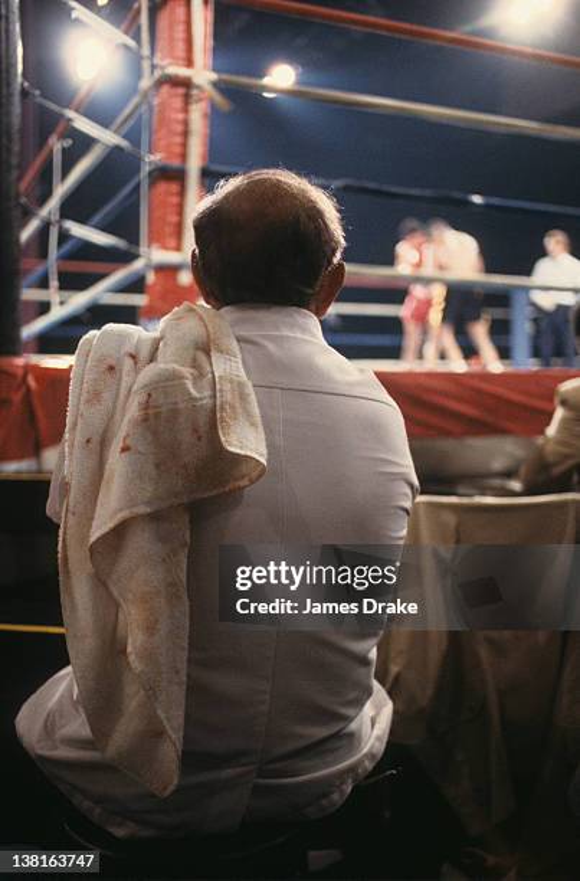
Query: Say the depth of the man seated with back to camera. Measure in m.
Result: 1.30 metres
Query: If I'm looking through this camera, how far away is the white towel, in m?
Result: 1.21 metres
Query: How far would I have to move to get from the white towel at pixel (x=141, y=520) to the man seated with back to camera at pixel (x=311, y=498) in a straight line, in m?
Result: 0.21 metres
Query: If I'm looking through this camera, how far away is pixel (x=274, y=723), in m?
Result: 1.31 metres
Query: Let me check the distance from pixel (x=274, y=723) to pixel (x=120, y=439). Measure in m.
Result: 0.39 metres
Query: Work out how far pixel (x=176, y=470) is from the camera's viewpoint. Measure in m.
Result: 1.21 metres
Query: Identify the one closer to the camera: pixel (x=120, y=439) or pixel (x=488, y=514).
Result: Pixel (x=120, y=439)
